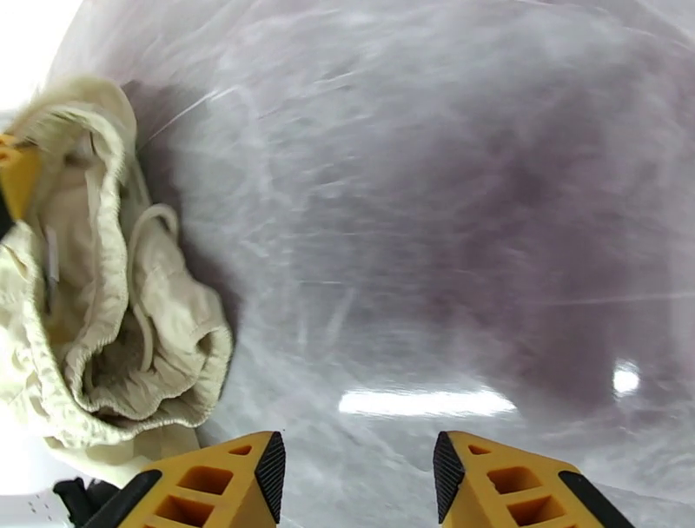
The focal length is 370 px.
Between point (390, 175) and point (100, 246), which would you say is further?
point (100, 246)

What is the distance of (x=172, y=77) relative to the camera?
0.563ft

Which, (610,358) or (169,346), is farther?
(169,346)

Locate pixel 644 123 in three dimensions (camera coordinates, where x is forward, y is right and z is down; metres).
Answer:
(0.073, 0.082, -0.041)

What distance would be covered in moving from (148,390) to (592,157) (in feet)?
0.655

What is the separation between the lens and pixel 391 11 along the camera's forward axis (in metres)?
0.105

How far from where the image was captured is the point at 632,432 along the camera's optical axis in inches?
3.30

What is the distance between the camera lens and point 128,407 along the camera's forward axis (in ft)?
0.450

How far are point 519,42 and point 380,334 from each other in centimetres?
10.9

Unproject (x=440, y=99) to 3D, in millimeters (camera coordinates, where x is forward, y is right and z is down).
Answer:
(104, 25, -52)

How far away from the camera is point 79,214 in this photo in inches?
6.11

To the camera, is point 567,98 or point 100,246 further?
point 100,246

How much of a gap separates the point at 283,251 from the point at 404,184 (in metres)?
0.056

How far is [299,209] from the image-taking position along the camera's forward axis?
136 millimetres

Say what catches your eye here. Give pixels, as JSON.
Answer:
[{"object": "cord", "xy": [157, 210]}]

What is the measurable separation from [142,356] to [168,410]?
3.3cm

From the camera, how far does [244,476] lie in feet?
0.210

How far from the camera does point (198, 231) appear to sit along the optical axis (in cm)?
17.0
